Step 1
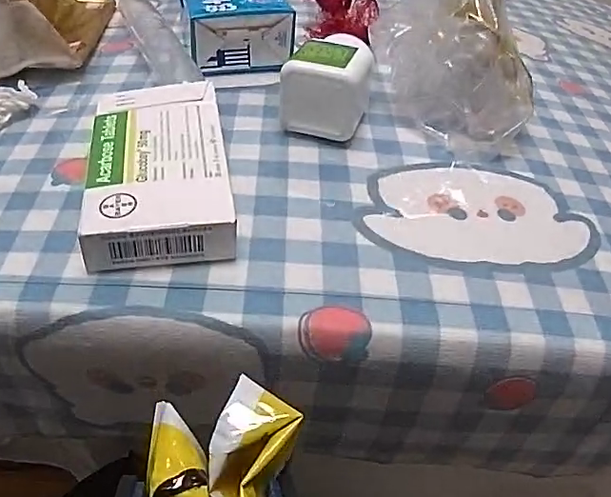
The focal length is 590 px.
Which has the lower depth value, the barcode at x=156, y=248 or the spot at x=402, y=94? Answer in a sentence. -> Between the barcode at x=156, y=248 and the spot at x=402, y=94, the one more in the foreground is the barcode at x=156, y=248.
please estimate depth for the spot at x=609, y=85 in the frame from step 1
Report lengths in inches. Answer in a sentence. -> The camera's distance to the spot at x=609, y=85 in the frame from step 1 comes out to 17.2 inches.
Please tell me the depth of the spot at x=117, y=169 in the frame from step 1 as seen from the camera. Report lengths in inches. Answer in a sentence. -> The depth of the spot at x=117, y=169 in the frame from step 1 is 9.5 inches.
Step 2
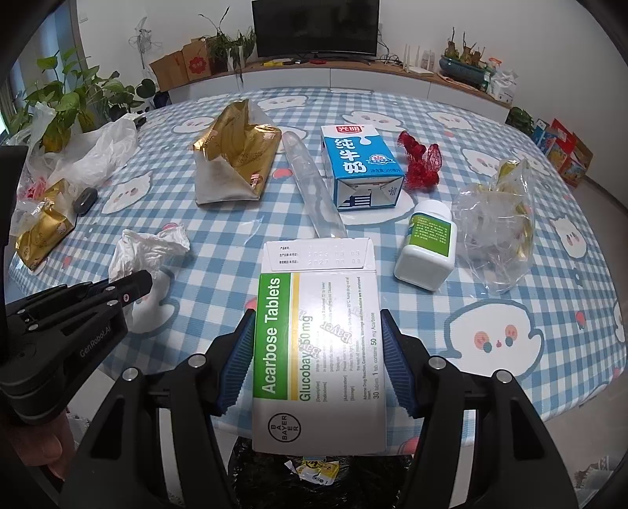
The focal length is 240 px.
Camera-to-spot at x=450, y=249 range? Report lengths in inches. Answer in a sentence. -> The spot at x=450, y=249 has a depth from the camera of 6.1 inches.
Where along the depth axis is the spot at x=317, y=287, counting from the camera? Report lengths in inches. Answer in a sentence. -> The estimated depth of the spot at x=317, y=287 from the camera is 4.6 inches.
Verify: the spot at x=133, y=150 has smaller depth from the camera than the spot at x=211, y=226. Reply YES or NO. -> NO
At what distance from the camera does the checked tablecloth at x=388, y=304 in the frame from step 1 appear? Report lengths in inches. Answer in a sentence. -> The checked tablecloth at x=388, y=304 in the frame from step 1 has a depth from the camera of 8.9 inches.
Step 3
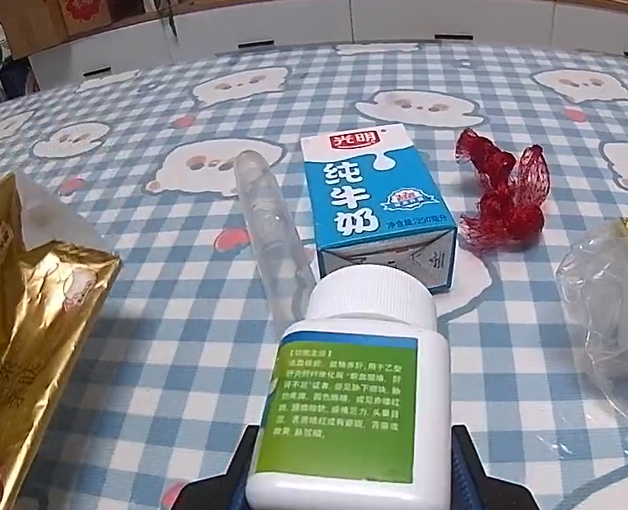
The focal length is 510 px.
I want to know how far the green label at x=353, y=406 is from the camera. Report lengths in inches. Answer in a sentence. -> The green label at x=353, y=406 has a depth from the camera of 3.8 inches.
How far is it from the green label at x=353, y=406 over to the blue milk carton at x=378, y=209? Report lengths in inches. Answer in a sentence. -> distance from the green label at x=353, y=406 to the blue milk carton at x=378, y=209 is roughly 6.1 inches
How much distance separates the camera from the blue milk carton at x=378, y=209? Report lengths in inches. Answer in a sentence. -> The range from the camera to the blue milk carton at x=378, y=209 is 9.4 inches.
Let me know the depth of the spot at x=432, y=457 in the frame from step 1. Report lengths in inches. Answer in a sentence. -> From the lens, the spot at x=432, y=457 in the frame from step 1 is about 10.6 inches away.
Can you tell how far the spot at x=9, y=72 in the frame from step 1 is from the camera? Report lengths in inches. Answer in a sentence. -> The spot at x=9, y=72 in the frame from step 1 has a depth from the camera of 13.5 inches.
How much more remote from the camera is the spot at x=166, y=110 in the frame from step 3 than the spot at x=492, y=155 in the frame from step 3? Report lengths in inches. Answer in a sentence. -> Relative to the spot at x=492, y=155 in the frame from step 3, the spot at x=166, y=110 in the frame from step 3 is further back by 7.3 inches.
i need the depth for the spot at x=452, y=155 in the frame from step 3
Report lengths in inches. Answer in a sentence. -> The spot at x=452, y=155 in the frame from step 3 lies at roughly 13.6 inches from the camera.
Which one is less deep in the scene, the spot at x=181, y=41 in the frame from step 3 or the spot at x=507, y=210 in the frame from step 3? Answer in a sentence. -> For the spot at x=181, y=41 in the frame from step 3 versus the spot at x=507, y=210 in the frame from step 3, closer to the camera is the spot at x=507, y=210 in the frame from step 3.
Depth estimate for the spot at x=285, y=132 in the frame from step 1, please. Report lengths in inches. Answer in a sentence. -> Along the camera's viewing axis, the spot at x=285, y=132 in the frame from step 1 is 12.4 inches out.
